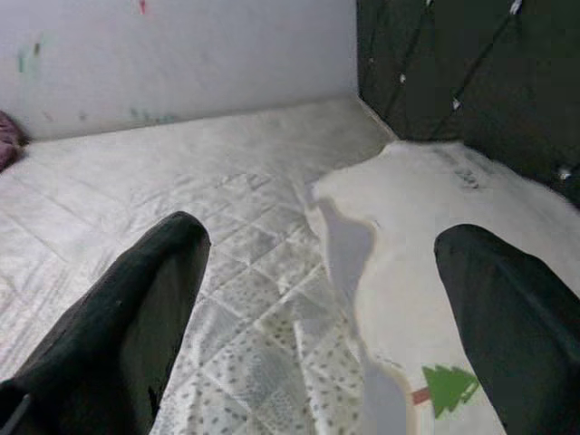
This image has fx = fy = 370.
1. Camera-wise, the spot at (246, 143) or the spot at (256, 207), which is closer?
The spot at (256, 207).
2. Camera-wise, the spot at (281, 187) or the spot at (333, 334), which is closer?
The spot at (333, 334).
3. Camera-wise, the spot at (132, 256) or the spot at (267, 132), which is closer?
The spot at (132, 256).
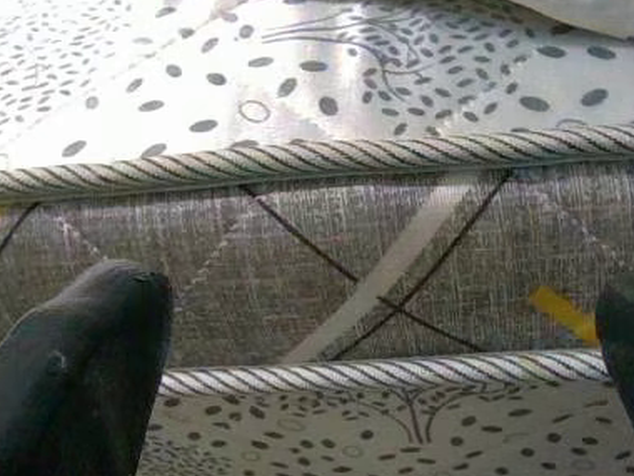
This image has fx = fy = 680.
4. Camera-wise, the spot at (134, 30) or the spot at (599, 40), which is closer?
The spot at (599, 40).
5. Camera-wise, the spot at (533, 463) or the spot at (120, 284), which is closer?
The spot at (120, 284).
